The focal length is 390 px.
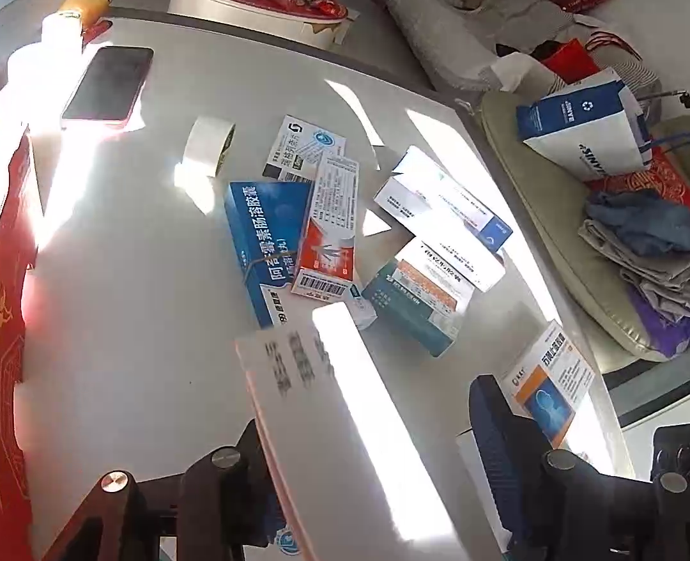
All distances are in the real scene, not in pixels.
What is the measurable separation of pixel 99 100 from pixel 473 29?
2458 mm

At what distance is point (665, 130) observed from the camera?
1.021 metres

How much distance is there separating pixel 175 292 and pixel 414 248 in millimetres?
187

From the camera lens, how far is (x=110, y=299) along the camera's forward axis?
216 millimetres

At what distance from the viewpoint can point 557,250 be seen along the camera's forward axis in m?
0.766

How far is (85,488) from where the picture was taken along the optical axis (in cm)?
15.0

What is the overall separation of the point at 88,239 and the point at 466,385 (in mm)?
303

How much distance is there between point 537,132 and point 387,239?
83.4 cm

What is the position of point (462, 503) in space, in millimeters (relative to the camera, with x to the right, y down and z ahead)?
(76, 154, 229)

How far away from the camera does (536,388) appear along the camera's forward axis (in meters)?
0.283

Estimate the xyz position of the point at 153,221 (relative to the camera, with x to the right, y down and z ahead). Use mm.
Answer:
(-141, -42, 261)

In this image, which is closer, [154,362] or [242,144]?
[154,362]

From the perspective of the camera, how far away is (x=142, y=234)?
9.90 inches

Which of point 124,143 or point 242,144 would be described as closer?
point 124,143

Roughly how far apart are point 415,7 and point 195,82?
2441 mm

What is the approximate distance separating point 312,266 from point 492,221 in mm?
228

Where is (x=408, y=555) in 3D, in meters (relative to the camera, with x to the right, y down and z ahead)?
(0.010, 0.052, 0.060)

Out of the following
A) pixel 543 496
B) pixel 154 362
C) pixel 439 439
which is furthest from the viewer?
pixel 439 439

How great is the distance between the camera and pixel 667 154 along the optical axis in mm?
1034

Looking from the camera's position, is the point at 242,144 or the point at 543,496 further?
the point at 242,144

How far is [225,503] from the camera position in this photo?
0.067 metres

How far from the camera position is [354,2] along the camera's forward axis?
9.143 ft

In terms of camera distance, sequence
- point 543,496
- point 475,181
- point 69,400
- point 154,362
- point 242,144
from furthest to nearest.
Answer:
point 475,181
point 242,144
point 154,362
point 69,400
point 543,496
